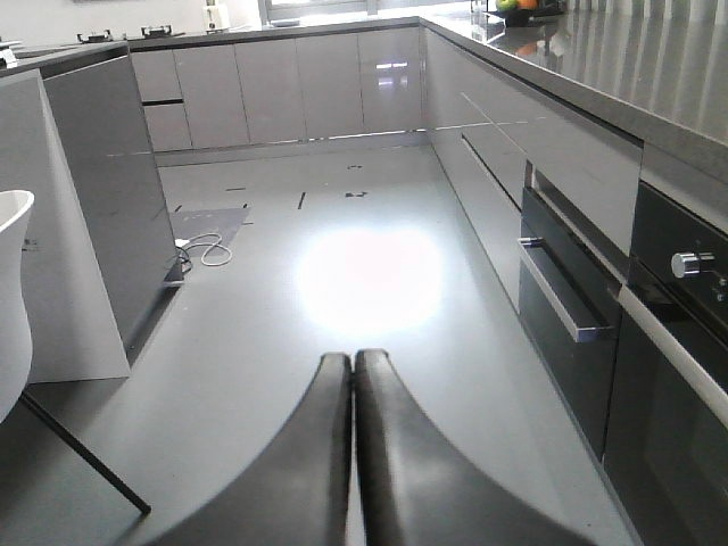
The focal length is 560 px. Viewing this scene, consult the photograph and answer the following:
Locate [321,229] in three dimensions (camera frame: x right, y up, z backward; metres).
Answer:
(-0.133, 0.096, -2.645)

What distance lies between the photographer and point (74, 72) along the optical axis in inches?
59.89

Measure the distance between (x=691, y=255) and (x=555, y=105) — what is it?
53.6 centimetres

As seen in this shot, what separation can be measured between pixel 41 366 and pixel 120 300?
30.3cm

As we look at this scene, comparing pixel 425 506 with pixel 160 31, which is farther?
pixel 160 31

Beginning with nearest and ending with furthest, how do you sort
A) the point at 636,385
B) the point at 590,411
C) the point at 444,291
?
the point at 636,385, the point at 590,411, the point at 444,291

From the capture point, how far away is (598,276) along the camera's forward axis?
1.01 meters

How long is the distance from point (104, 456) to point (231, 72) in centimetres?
278.1

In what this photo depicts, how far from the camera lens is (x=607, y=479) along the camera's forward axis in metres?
1.11

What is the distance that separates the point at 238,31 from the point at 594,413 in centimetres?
318.4

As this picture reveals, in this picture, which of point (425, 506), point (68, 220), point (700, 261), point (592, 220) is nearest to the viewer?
point (425, 506)

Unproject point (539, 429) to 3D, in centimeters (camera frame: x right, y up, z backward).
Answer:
(45.5, -43.0, -135.4)

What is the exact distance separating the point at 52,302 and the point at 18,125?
50.2 cm

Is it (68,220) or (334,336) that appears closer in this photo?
(68,220)

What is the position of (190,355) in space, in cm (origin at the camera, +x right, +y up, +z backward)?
(-50.0, -33.3, -177.8)

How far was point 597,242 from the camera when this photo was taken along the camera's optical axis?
3.284ft

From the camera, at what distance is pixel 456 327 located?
5.872 ft

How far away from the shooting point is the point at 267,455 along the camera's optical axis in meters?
0.08

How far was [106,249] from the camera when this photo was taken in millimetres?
1633

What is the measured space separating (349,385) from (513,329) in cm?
173.5

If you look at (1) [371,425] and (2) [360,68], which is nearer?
(1) [371,425]

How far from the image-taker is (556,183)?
1.18 metres

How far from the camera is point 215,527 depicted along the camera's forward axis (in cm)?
6.1
